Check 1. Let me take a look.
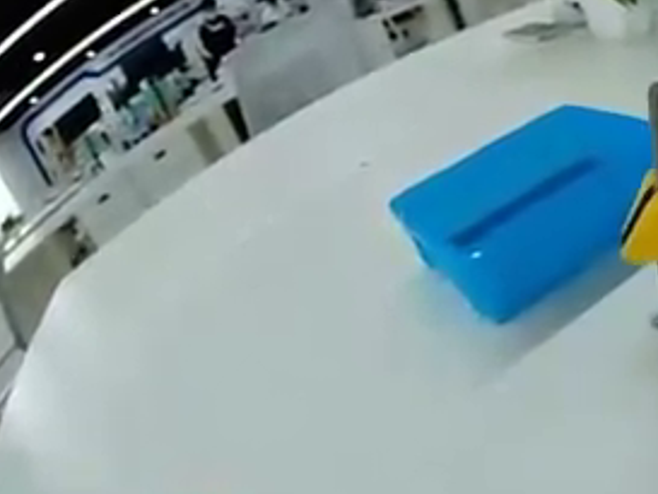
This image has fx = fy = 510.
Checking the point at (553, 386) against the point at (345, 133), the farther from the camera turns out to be the point at (345, 133).
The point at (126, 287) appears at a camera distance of 74 cm.
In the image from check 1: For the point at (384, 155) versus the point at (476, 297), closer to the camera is the point at (476, 297).
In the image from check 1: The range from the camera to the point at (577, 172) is 36 cm.
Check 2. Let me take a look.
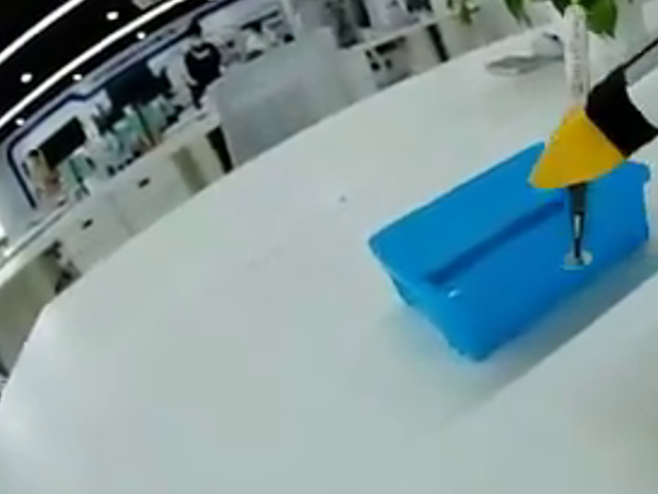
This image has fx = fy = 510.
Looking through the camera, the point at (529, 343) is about 28 cm away.
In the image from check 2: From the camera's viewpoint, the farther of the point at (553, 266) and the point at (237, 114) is the point at (237, 114).
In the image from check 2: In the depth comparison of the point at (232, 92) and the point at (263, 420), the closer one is the point at (263, 420).
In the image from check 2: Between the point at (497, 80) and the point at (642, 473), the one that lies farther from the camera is the point at (497, 80).
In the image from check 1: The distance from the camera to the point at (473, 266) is 26 cm.
